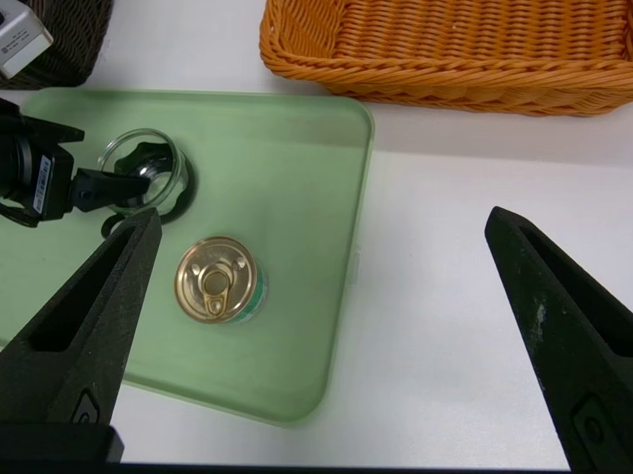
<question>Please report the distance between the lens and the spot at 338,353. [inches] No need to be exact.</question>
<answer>13 inches</answer>
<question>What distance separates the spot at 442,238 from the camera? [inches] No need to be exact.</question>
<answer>13 inches</answer>
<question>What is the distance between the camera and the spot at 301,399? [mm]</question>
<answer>311 millimeters</answer>
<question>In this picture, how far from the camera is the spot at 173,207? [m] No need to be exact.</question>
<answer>0.36 meters</answer>
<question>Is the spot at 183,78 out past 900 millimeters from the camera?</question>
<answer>no</answer>
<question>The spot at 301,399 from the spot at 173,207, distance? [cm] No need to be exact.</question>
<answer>19 centimeters</answer>
